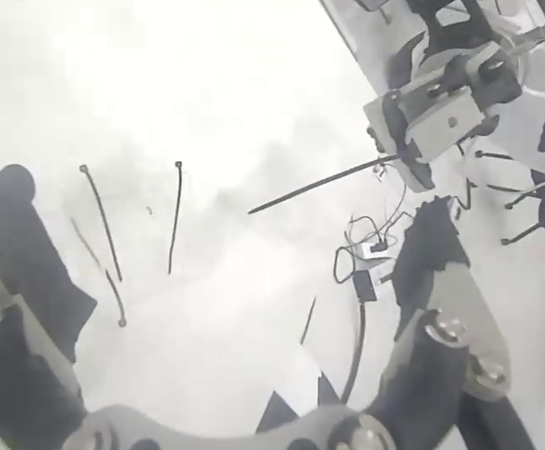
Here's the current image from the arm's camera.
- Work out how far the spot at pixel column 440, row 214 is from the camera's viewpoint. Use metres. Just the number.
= 0.117
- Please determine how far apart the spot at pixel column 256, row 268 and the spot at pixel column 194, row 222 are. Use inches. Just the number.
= 3.4
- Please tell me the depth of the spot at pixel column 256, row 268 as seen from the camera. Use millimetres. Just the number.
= 402
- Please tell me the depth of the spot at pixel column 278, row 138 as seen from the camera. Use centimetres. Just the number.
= 47.6
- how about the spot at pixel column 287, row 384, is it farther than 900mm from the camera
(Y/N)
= N
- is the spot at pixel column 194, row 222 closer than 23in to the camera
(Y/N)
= Y
